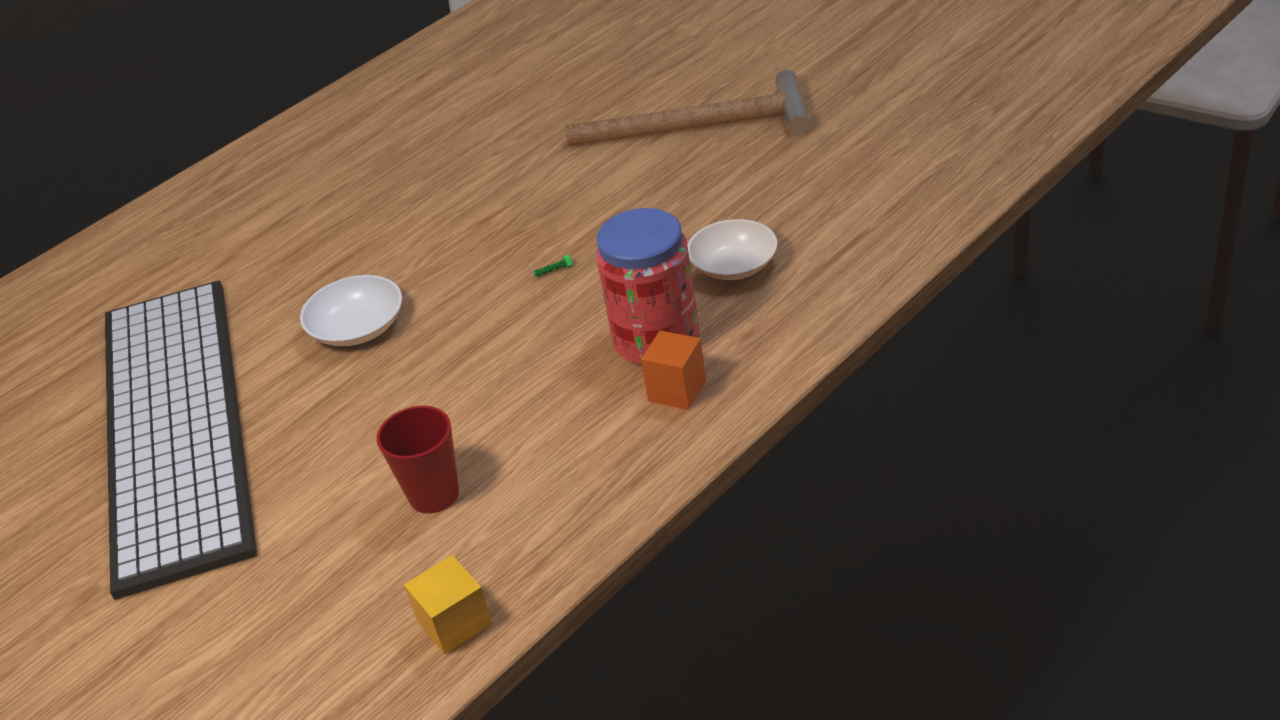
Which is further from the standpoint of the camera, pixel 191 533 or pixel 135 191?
pixel 135 191

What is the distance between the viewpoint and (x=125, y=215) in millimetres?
1799

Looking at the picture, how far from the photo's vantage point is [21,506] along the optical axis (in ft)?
4.67

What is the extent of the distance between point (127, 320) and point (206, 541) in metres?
0.39

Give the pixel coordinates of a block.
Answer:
(674,369)

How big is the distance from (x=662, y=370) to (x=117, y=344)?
614 mm

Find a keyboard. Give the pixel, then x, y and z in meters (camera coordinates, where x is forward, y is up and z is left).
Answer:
(173, 442), at (1.439, -0.081, 0.458)

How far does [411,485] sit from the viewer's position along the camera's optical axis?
131.1cm

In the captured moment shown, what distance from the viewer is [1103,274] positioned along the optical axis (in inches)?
112.85

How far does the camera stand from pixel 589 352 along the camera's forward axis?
4.867ft

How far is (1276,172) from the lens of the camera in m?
3.04

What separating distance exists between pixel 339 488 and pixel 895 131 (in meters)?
0.77

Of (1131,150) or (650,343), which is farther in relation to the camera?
(1131,150)

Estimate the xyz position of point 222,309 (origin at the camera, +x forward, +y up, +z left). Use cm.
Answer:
(160.1, 5.5, 45.6)

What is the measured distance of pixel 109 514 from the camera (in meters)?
1.38

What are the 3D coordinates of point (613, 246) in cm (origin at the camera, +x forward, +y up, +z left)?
(138.4, 10.7, 2.5)

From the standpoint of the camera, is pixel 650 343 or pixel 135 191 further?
pixel 135 191

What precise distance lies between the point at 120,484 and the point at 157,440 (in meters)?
0.06

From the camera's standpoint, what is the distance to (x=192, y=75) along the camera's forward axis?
13.162 ft
